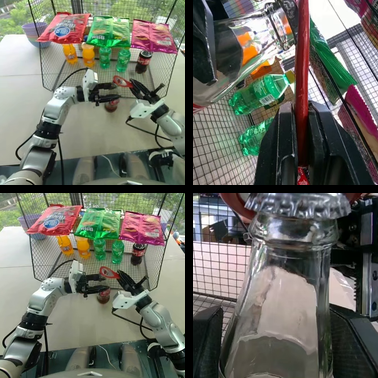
> Not the pixel distance, the real one: how far is pixel x=354, y=340 from pixel x=267, y=260? Round it. Don't use digits.
Four centimetres.
> Say the depth of pixel x=354, y=340. Round it. Don't use digits.
Seven centimetres.
> Estimate the camera's range to pixel x=267, y=260. Round it. Don't use digits.
Eight centimetres.
> How far away from the viewer does pixel x=349, y=350 sit? Round it. Don't use digits.
Seven centimetres.
> Please compute the straight-line distance between pixel x=349, y=349 and pixel x=270, y=255. Round it. Don't use digits.
Four centimetres.
> distance pixel x=285, y=264 and pixel x=334, y=356
Round it. Don't use digits.
Four centimetres.
